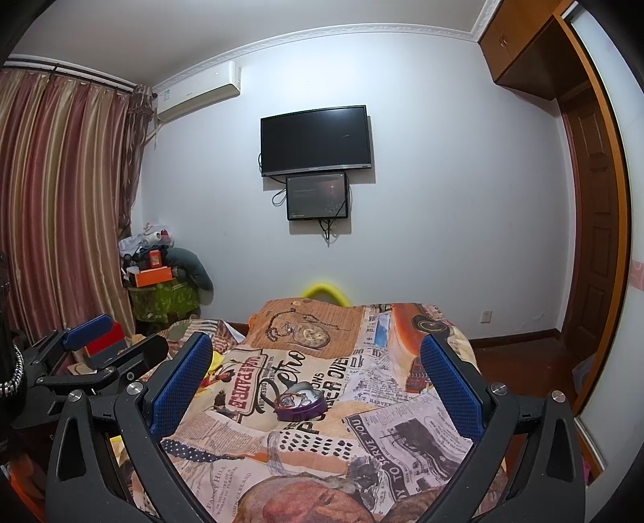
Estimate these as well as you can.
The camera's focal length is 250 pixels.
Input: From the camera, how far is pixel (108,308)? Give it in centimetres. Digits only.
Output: 141
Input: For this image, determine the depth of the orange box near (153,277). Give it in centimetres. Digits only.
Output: 145
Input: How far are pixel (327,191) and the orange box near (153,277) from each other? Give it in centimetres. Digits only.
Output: 131
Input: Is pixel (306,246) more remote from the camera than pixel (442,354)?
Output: Yes.
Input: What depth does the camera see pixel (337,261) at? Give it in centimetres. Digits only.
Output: 166
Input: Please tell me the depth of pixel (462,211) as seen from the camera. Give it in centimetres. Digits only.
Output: 140
